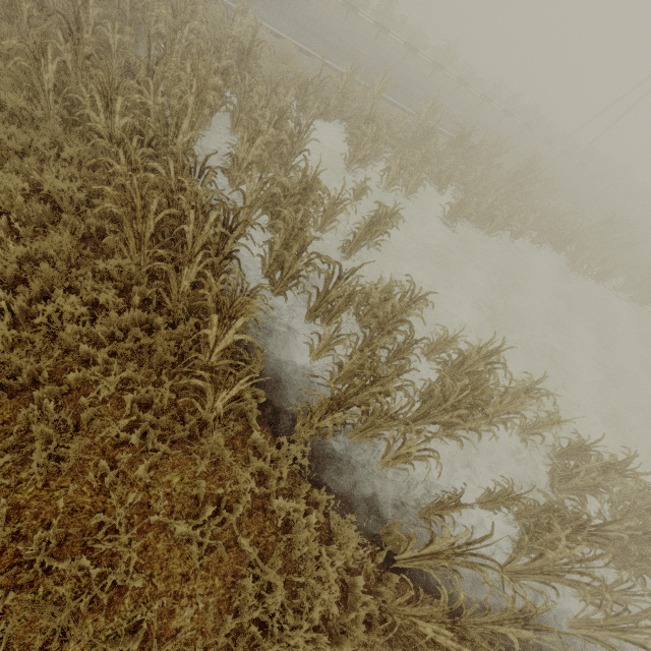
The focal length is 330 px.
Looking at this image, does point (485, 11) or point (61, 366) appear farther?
point (485, 11)

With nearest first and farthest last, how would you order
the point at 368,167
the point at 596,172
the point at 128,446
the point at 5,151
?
the point at 128,446 < the point at 5,151 < the point at 368,167 < the point at 596,172

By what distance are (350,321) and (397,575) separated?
451cm

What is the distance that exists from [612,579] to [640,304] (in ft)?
48.4

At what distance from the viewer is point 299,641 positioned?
135 inches

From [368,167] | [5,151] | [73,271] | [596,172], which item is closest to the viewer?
[73,271]

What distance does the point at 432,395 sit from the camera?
5988 mm

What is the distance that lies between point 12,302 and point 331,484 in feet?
16.3

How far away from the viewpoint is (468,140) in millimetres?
12781

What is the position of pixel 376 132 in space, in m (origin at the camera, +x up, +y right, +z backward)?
(5.99, 1.60, -10.11)

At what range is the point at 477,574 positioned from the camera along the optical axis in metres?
5.32

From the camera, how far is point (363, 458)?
5.53m

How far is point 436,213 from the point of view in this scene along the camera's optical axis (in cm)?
1284

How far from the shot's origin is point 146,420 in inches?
165

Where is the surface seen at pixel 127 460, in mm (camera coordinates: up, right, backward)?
(-1655, -2429, -3996)

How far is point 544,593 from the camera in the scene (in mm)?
4758

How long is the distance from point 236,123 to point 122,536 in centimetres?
903

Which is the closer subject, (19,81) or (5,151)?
(5,151)

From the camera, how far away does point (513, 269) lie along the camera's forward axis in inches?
523

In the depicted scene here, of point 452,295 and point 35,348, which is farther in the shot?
point 452,295

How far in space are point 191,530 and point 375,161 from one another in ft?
38.6

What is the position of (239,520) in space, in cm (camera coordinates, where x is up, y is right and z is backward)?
(-250, -110, -418)
